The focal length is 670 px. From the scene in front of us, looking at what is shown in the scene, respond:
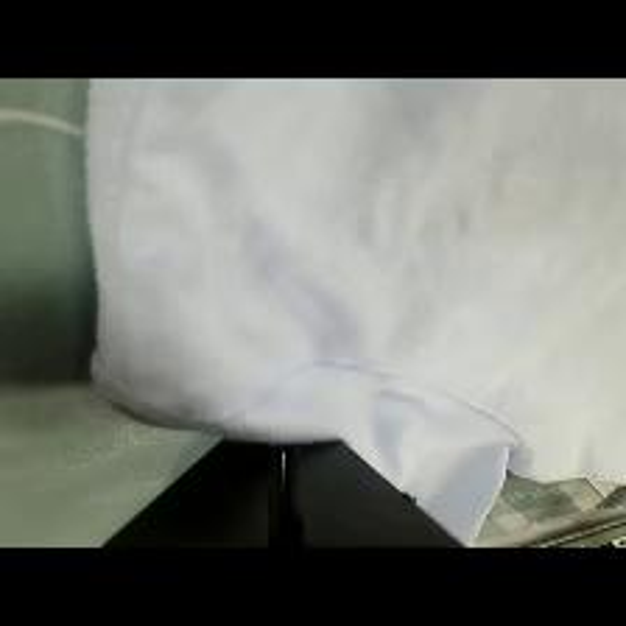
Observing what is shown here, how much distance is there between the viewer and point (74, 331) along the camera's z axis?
0.125 metres

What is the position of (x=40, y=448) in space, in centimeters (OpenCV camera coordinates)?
(-5.4, 2.7, 14.3)

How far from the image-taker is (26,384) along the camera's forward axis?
12.9 cm

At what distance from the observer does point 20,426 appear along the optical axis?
0.446 ft

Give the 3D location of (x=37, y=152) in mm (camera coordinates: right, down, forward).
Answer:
(-38, -26, 100)

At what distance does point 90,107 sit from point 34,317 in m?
0.040

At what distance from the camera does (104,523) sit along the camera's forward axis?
0.580ft

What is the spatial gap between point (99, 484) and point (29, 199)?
84 millimetres

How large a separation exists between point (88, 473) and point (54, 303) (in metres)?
0.055

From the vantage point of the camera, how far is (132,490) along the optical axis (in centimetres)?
17.2

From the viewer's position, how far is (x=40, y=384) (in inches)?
5.13

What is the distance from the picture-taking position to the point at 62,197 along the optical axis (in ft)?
0.348

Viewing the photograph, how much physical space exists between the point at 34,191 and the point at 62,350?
3.5 cm

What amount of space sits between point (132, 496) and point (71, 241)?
85mm

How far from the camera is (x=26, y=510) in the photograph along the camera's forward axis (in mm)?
155

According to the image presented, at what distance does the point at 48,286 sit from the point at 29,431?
3.8 centimetres

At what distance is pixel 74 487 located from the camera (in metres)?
0.159

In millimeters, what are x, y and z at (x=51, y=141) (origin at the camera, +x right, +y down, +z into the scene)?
(-36, -27, 100)
